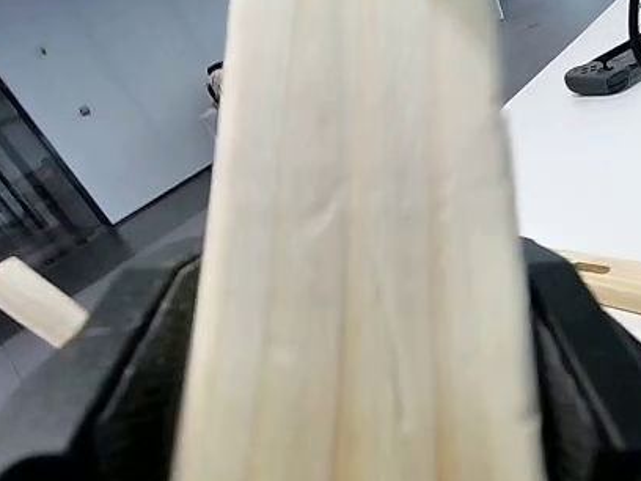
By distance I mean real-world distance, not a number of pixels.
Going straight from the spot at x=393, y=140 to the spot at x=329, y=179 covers one centimetre.
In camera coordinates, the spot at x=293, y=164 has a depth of six centimetres.
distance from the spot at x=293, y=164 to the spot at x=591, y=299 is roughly four centimetres
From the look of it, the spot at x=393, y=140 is six centimetres from the camera.
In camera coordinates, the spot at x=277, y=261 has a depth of six centimetres.
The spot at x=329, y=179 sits six centimetres from the camera.
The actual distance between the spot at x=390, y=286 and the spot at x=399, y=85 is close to three centimetres.
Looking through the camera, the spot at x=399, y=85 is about seven centimetres away.
